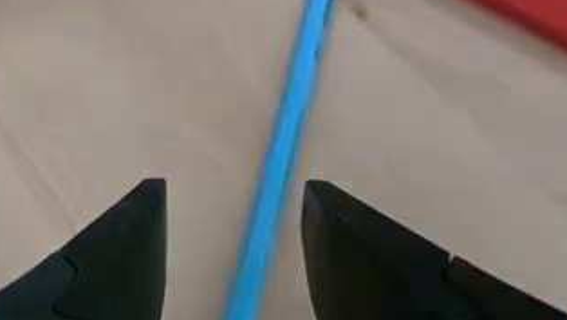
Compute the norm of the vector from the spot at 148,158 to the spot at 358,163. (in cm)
Somewhere around 5 cm.
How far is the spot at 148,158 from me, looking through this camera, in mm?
Maybe 151 mm.
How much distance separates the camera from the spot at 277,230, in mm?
It's about 148 mm away.
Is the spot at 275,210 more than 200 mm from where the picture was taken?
No.
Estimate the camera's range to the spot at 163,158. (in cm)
About 15 cm from the camera.
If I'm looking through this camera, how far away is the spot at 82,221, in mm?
Around 146 mm.
